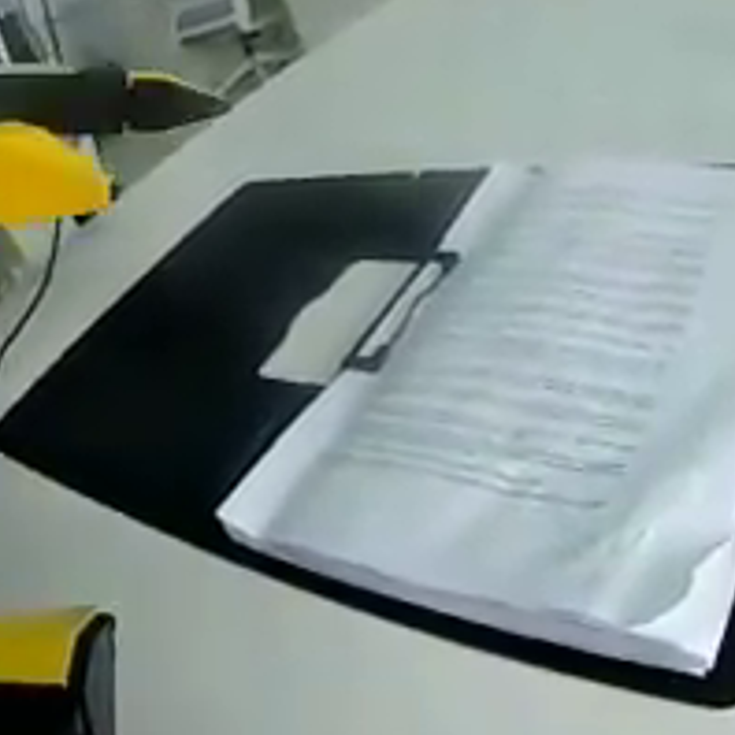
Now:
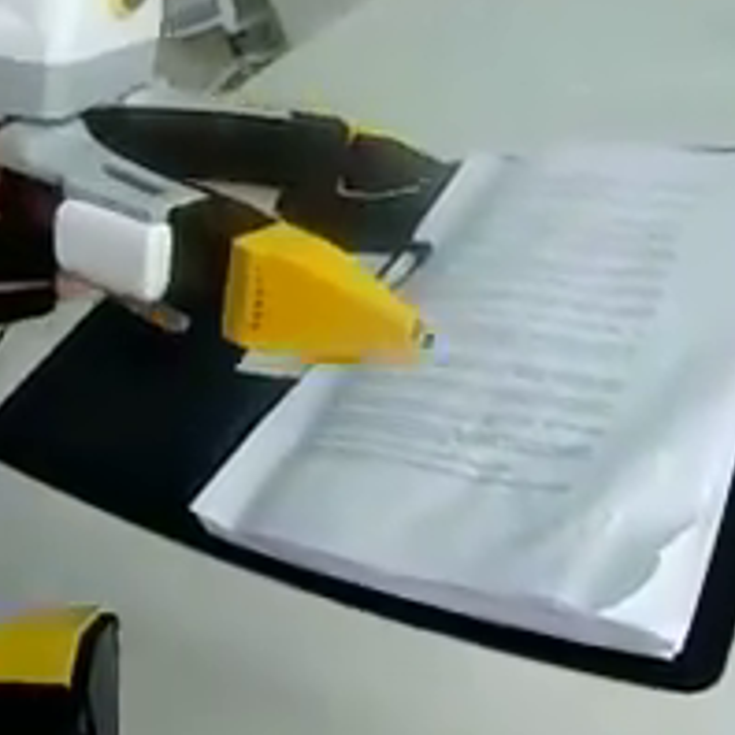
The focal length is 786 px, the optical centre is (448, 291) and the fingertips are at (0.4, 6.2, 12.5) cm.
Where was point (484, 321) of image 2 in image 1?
[513, 333]
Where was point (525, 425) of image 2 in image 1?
[556, 439]
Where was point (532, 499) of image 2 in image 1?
[565, 514]
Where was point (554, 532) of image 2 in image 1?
[587, 548]
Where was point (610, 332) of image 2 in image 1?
[639, 347]
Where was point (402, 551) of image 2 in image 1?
[432, 563]
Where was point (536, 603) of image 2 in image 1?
[566, 617]
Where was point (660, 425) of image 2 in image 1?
[692, 443]
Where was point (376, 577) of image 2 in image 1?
[404, 588]
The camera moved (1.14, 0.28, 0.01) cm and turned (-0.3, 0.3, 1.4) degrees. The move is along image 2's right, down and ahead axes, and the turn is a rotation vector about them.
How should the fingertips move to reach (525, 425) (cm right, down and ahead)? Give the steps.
Match in image 1: (556, 439)
Lens distortion: small
Corrected for the turn = (556, 439) rotated by (0.3, -0.3, -1.4) degrees = (555, 432)
Disparity in x = 555 - 525 = 30 px
Pixels from centre = 555 - 448 = 107 px
Depth = (focal length * move right - pixels from centre * move ahead) / disparity = (786 * 1.14 - 107 * 0.01) / 30 = (896.04 - 1.07) / 30 = 894.97 / 30 = 29.8 cm
Right of the camera = (x - centre x) * depth / focal length = (525 - 448) * 29.8 / 786 = 2.9 cm
Down from the camera = (y - centre y) * depth / focal length = (425 - 291) * 29.8 / 786 = 5.1 cm
Offset = (right, down, depth) - fingertips = (2.9, 5.1, 29.8) - (0.4, 6.2, 12.5) = (2.5, -1.1, 17.3) cm
Is that point where the fingertips would close? no
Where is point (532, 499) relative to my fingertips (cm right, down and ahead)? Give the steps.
Match in image 1: (565, 514)
Lens distortion: small
Corrected for the turn = (565, 514) rotated by (0.3, -0.3, -1.4) degrees = (566, 507)
Disparity in x = 566 - 532 = 34 px
Pixels from centre = 566 - 448 = 118 px
Depth = (focal length * move right - pixels from centre * move ahead) / disparity = (786 * 1.14 - 118 * 0.01) / 34 = (896.04 - 1.18) / 34 = 894.86 / 34 = 26.3 cm
Right of the camera ~ 2.9 cm
Down from the camera ~ 7.1 cm
Offset = (right, down, depth) - fingertips = (2.9, 7.1, 26.3) - (0.4, 6.2, 12.5) = (2.5, 0.9, 13.8) cm
Is that point where the fingertips would close? no
